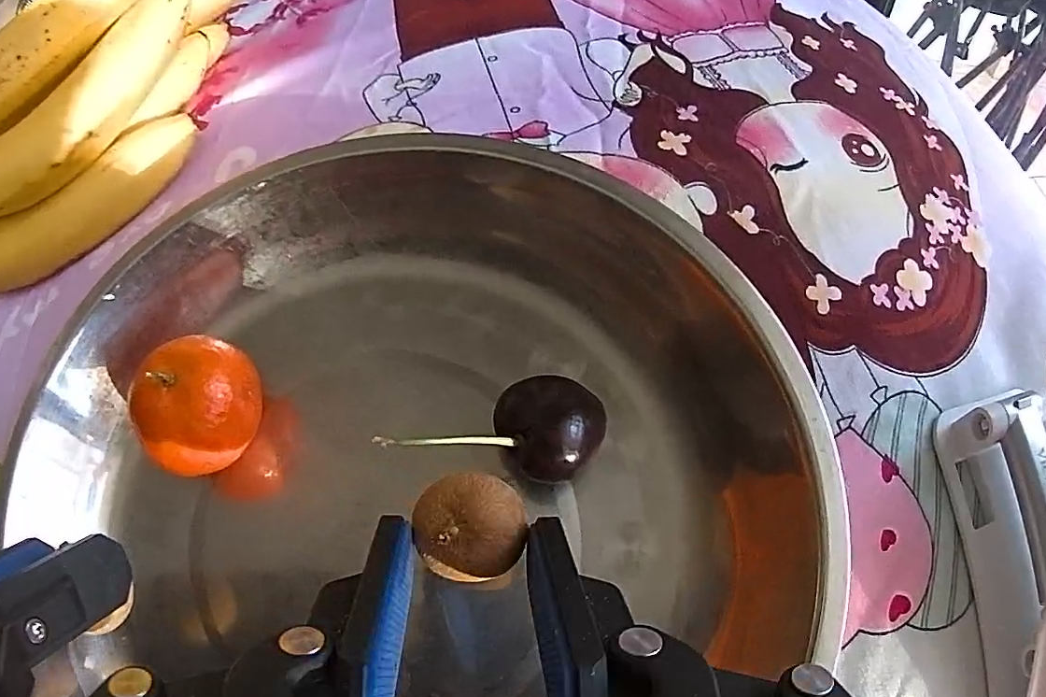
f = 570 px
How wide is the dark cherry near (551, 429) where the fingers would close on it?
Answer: Looks like 2.8 centimeters.
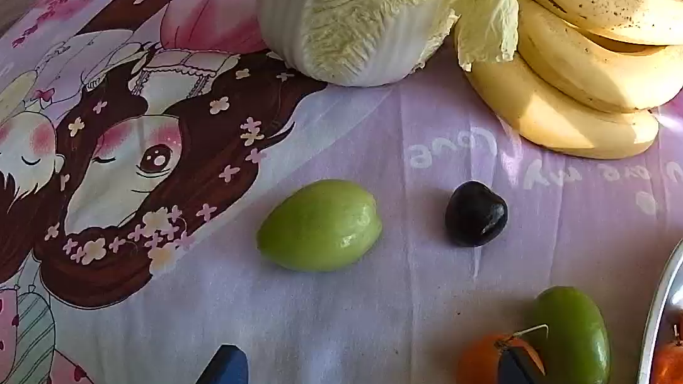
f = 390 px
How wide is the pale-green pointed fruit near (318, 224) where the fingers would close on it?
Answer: Looks like 3.8 centimeters.
